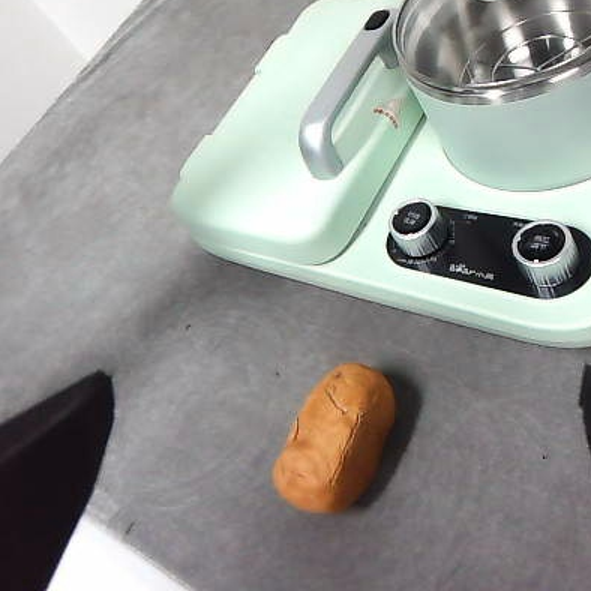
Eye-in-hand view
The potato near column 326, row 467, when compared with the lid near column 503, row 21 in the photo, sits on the left.
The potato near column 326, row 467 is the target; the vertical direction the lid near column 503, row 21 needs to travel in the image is down.
